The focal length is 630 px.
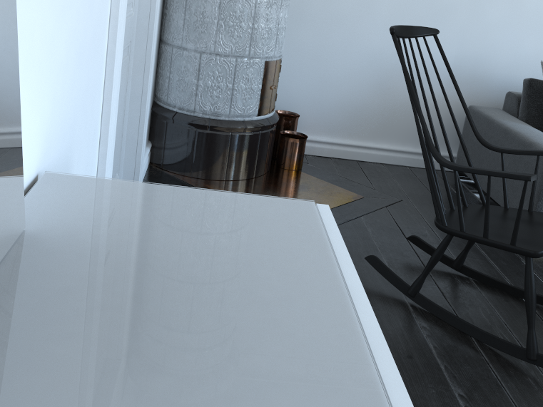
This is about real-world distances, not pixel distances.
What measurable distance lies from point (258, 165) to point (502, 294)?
56.7 inches

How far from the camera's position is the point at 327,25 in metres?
3.82

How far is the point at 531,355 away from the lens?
2.16 meters

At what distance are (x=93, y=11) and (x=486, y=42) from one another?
122 inches

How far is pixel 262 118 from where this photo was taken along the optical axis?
3435 mm

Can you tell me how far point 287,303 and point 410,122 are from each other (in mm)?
6054

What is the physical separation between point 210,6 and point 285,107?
107cm

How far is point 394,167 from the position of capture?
4135mm

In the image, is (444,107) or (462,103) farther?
(444,107)

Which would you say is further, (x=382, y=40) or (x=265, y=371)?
(x=265, y=371)

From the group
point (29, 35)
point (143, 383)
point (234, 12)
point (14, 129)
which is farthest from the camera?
point (143, 383)

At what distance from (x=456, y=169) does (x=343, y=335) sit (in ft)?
24.8

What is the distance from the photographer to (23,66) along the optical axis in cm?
98

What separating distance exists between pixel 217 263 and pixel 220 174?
6.71 meters

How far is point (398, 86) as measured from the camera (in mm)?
3997

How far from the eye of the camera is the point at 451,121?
4.11 meters

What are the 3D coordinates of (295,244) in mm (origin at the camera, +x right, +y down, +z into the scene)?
(373, 625, 9965)

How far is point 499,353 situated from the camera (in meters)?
2.26

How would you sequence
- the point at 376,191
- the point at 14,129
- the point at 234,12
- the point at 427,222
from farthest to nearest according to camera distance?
the point at 376,191 → the point at 427,222 → the point at 234,12 → the point at 14,129

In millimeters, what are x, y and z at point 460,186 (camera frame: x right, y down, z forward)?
(765, -73, 2591)

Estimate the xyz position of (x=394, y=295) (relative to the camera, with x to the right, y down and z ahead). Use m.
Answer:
(0.47, 0.35, 2.52)

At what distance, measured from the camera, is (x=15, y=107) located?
859 mm

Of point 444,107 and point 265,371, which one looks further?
point 265,371
